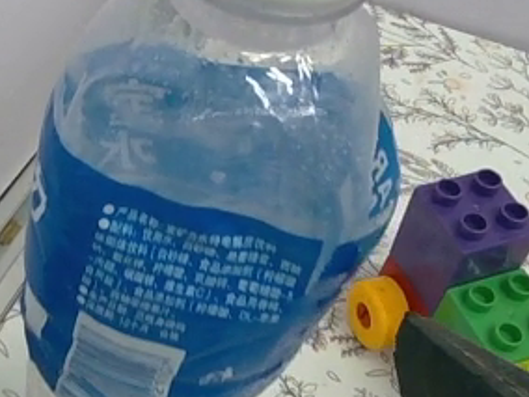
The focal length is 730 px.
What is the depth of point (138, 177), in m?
0.12
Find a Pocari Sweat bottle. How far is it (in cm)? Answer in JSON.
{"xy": [218, 172], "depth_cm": 11.5}
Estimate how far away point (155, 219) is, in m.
0.12
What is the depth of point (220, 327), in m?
0.13
